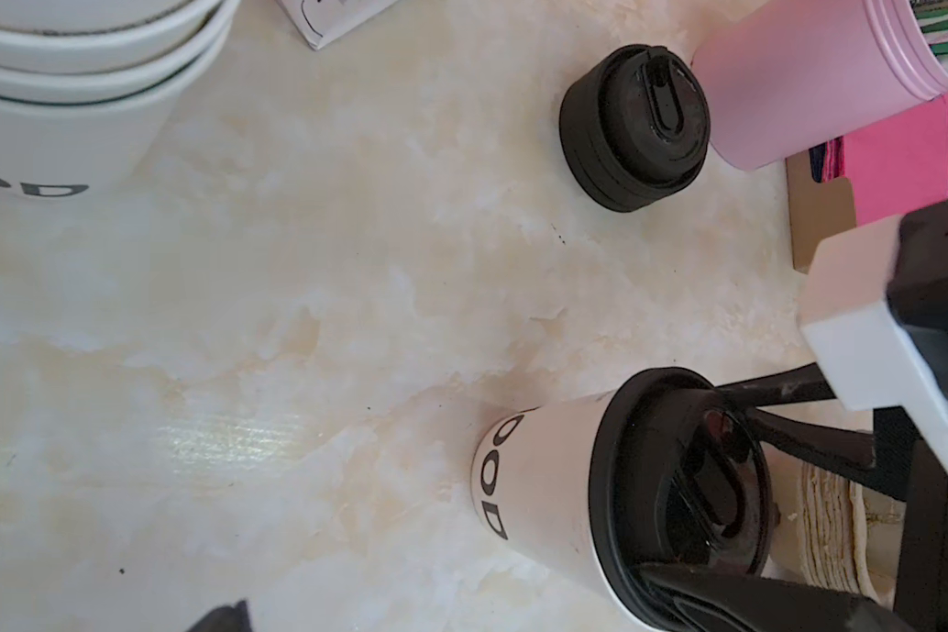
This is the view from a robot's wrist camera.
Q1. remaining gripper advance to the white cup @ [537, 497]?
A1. About 12cm.

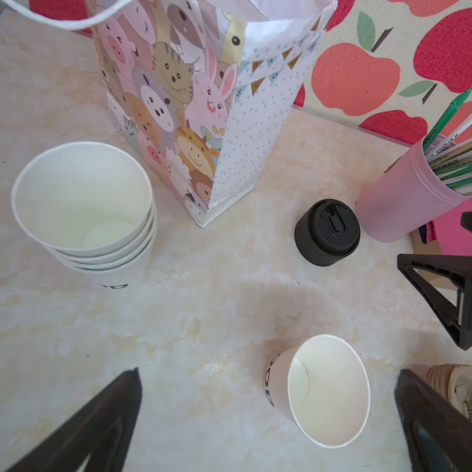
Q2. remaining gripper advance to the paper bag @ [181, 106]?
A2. About 20cm.

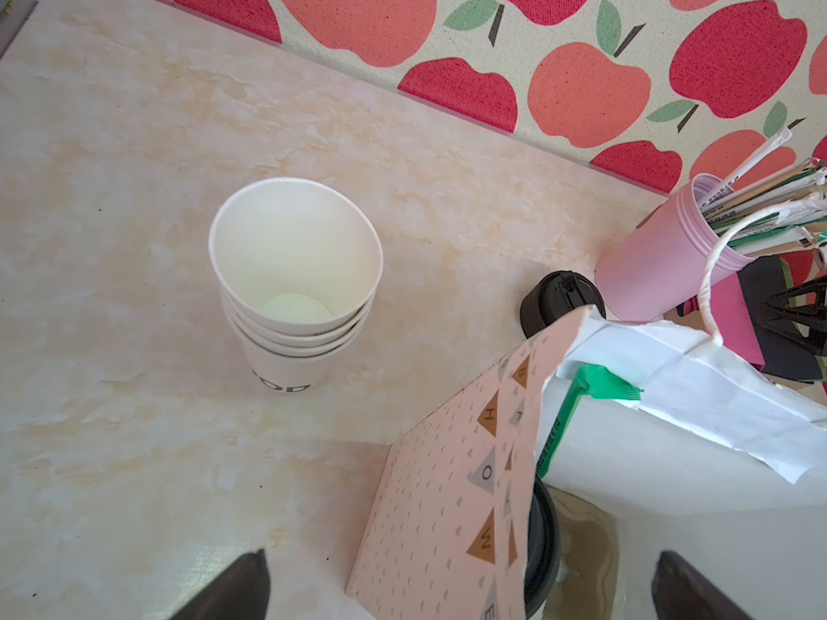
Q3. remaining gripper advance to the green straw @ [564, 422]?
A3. About 9cm.

